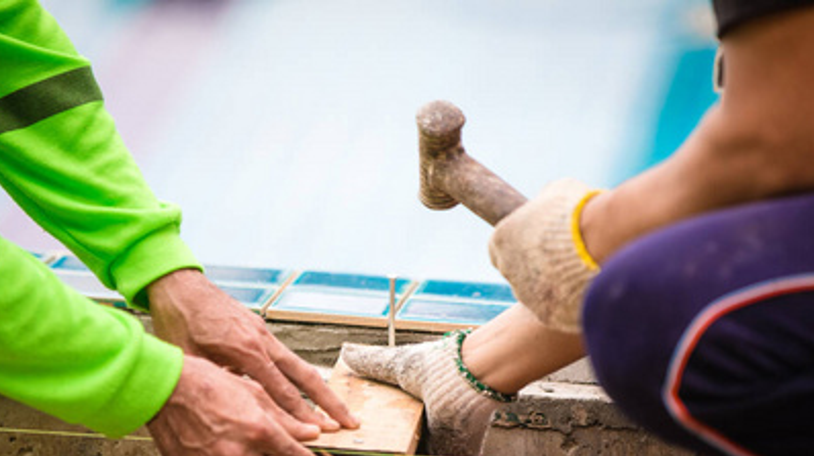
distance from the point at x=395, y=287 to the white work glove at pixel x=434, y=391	0.37 m
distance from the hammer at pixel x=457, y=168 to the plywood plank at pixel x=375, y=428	0.24 m
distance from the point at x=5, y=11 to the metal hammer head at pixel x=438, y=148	0.38 m
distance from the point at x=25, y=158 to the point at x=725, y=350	0.62 m
